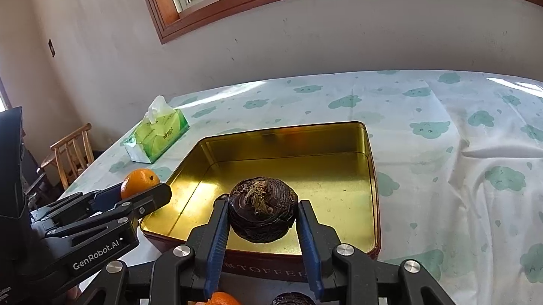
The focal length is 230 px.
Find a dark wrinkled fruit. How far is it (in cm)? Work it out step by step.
Pixel: (263, 209)
Edges: (229, 211), (296, 209)
Apparent span = sqrt((296 - 229)^2 + (211 - 209)^2) = 67 px
Physical span ≈ 3.3 cm
Distance from the camera = focal length * physical span / apparent span = 230 * 3.3 / 67 = 11.3 cm
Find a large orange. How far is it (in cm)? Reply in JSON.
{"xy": [138, 180], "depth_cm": 17.3}
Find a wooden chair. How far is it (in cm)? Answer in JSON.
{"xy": [71, 152], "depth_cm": 104.3}
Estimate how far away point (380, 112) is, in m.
0.351
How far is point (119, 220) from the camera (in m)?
0.115
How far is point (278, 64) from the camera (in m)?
0.716
